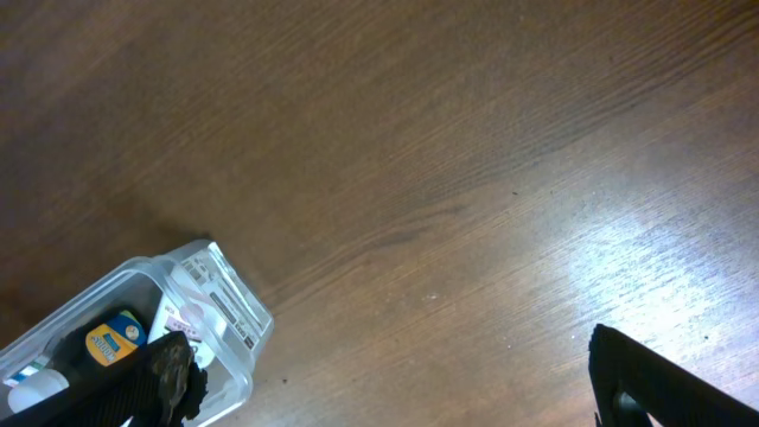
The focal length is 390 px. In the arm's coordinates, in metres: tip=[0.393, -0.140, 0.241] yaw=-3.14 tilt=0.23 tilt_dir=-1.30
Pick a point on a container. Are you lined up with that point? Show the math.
Container: pixel (191, 274)
Going straight down, the gripper lands at: (395, 194)
Gap right in the image ≈ -0.157 m
Gap up in the image ≈ -0.057 m
Image right, in the arm's axes = (cos(yaw), sin(yaw)) = (cos(-3.14), sin(-3.14)) = (-1.000, -0.002)
Image up, in the arm's axes = (-sin(yaw), cos(yaw)) = (0.002, -1.000)
Move = gap right * image right + gap up * image up = -0.157 * (-1.000, -0.002) + (-0.057) * (0.002, -1.000) = (0.157, 0.057) m
New position = tip + move = (0.393, -0.140) + (0.157, 0.057) = (0.550, -0.083) m
Length of the move = sqrt(0.157^2 + 0.057^2) = 0.167 m
Lined up (within 0.02 m)? 0.167 >= 0.02, so no
